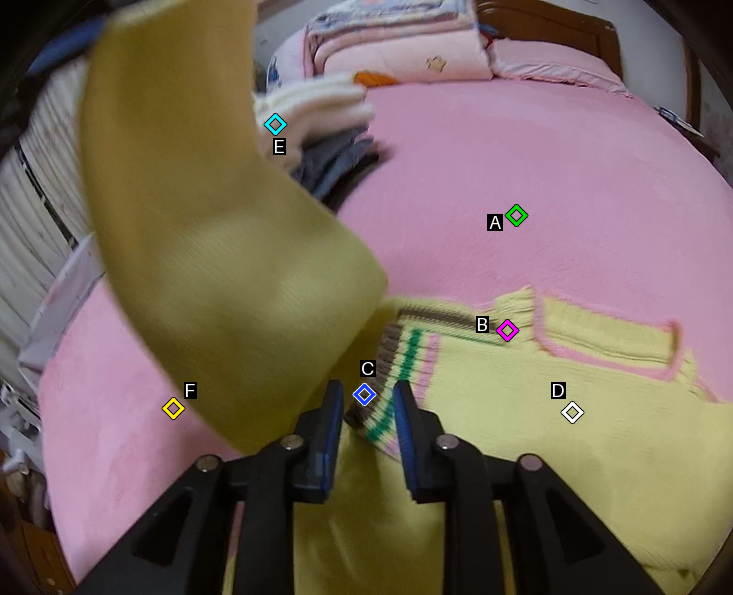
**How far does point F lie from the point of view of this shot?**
18.6 cm

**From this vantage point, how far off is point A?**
21.4 cm

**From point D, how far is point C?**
11.2 cm

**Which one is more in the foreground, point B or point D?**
Point D

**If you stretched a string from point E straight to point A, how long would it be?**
22.8 cm

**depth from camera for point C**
14.4 cm

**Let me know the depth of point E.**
19.5 cm

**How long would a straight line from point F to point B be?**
26.0 cm

